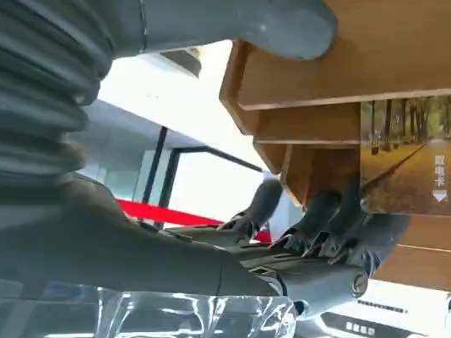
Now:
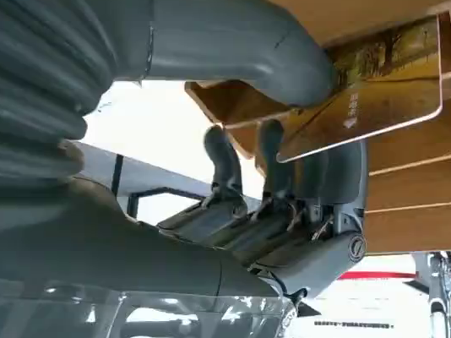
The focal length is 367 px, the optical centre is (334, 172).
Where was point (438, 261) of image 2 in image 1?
out of view
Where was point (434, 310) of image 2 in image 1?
out of view
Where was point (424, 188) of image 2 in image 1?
out of view
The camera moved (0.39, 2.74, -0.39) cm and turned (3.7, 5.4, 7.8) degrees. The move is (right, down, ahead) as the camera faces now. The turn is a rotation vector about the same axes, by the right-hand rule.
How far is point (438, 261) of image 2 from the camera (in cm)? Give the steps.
Match in image 1: out of view, so can't triangulate
Estimated depth ≈ 206.7 cm
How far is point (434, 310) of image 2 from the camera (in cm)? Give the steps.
Match in image 1: out of view, so can't triangulate
Estimated depth ≈ 200.9 cm
